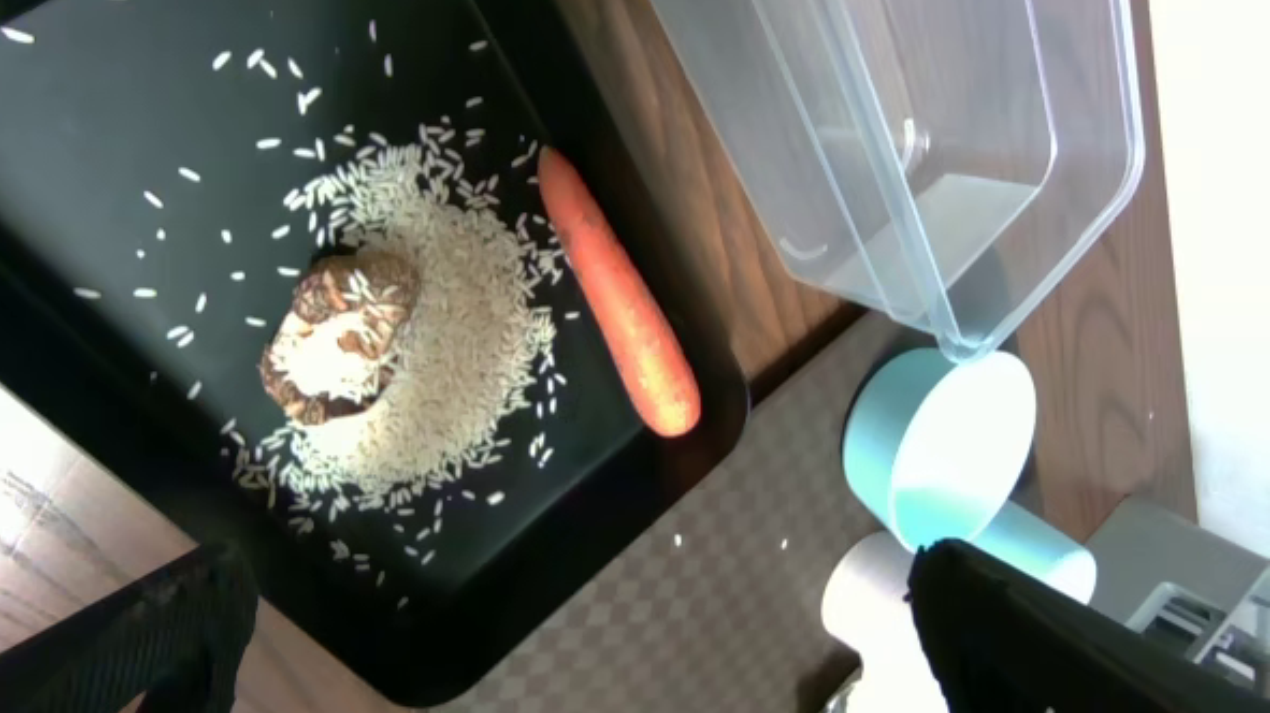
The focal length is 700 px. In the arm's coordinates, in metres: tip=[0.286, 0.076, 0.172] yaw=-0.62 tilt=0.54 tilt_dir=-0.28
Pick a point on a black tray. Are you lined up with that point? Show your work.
Black tray: at (54, 125)
Going straight down, the gripper lands at: (348, 311)
Gap right in the image ≈ -0.072 m
Gap up in the image ≈ 0.058 m
Image right, in the arm's axes = (cos(yaw), sin(yaw)) = (cos(-0.62), sin(-0.62)) = (0.814, -0.581)
Image up, in the arm's axes = (-sin(yaw), cos(yaw)) = (0.581, 0.814)
Move = gap right × image right + gap up × image up = -0.072 × (0.814, -0.581) + 0.058 × (0.581, 0.814) = (-0.025, 0.089) m
New position = tip + move = (0.286, 0.076) + (-0.025, 0.089) = (0.261, 0.165) m
Length of the move = √((-0.025)² + 0.089²) = 0.092 m
Lined up (within 0.02 m)? 0.092 ≥ 0.02, so no
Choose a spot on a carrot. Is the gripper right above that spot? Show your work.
Carrot: at (647, 351)
Going straight down, the gripper lands at: (348, 311)
Gap right in the image ≈ 0.117 m
Gap up in the image ≈ -0.030 m
Image right, in the arm's axes = (cos(yaw), sin(yaw)) = (cos(-0.62), sin(-0.62)) = (0.814, -0.581)
Image up, in the arm's axes = (-sin(yaw), cos(yaw)) = (0.581, 0.814)
Move = gap right × image right + gap up × image up = 0.117 × (0.814, -0.581) + (-0.030) × (0.581, 0.814) = (0.078, -0.092) m
New position = tip + move = (0.286, 0.076) + (0.078, -0.092) = (0.364, -0.016) m
Length of the move = √(0.078² + (-0.092)²) = 0.121 m
Lined up (within 0.02 m)? 0.121 ≥ 0.02, so no
